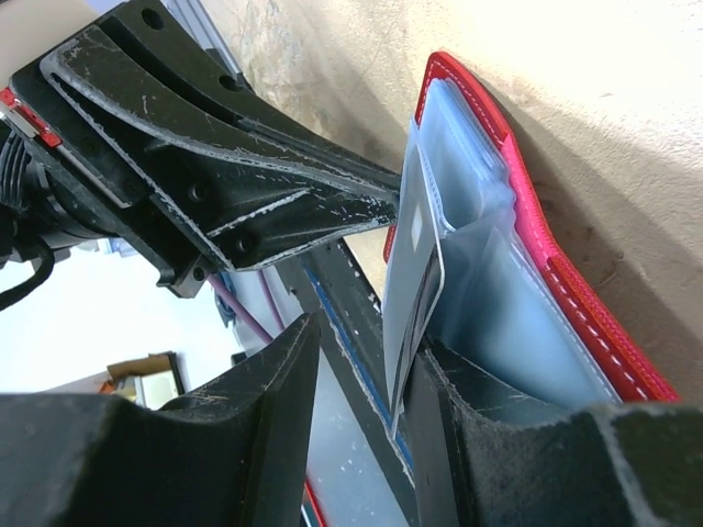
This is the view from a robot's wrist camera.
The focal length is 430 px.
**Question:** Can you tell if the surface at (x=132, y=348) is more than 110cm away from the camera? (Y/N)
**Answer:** Y

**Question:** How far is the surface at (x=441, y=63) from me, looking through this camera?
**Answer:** about 14.5cm

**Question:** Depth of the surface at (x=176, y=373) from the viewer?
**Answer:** about 234.1cm

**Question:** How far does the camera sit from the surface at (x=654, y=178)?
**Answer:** about 9.9cm

